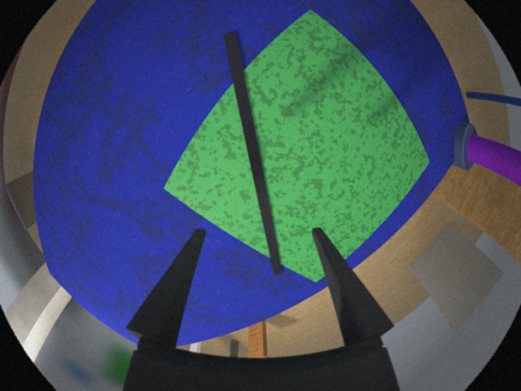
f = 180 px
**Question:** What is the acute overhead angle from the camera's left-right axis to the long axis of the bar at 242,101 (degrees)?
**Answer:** 79

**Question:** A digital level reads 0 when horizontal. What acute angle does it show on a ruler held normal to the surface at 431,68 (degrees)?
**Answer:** 90

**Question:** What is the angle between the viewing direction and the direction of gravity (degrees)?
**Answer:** 23

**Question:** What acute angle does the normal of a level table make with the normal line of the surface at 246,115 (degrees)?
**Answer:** 0

